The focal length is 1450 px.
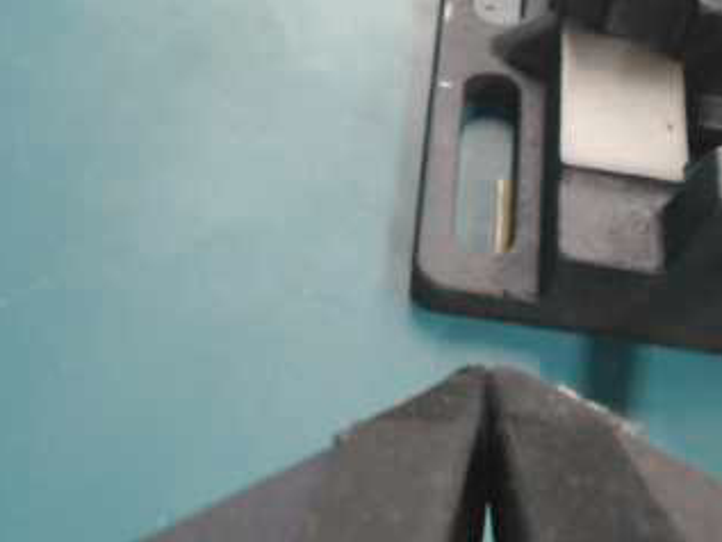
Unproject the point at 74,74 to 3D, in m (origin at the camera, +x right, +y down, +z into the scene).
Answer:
(-0.080, -0.055, 0.416)

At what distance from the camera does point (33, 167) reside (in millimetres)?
389

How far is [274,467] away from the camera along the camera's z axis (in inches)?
13.20

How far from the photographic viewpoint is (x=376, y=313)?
370 millimetres

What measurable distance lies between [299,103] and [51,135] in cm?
7.0

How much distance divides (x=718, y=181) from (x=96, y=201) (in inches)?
6.28

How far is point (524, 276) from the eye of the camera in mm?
372

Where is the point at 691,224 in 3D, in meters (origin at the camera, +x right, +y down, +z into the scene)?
(0.080, -0.011, 0.347)

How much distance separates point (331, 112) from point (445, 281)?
0.077 meters

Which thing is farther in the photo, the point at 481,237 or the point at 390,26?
the point at 390,26

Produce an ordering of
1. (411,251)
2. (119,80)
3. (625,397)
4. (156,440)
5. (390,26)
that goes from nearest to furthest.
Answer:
(156,440)
(625,397)
(411,251)
(119,80)
(390,26)

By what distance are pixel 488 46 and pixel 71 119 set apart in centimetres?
12.2

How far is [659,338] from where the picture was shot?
14.67 inches

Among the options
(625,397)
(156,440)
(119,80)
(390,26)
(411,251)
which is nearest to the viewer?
(156,440)

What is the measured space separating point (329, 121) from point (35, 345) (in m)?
0.112

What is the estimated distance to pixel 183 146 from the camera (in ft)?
1.318

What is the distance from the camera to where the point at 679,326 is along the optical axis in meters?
0.369

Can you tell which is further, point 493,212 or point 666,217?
point 493,212

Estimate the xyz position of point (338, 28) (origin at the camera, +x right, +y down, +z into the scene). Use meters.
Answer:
(-0.007, -0.073, 0.444)

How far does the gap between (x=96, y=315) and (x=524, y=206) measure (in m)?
0.117

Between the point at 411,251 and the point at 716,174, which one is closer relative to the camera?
the point at 716,174

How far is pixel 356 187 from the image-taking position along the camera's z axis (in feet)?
1.311

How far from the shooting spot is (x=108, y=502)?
32.5cm
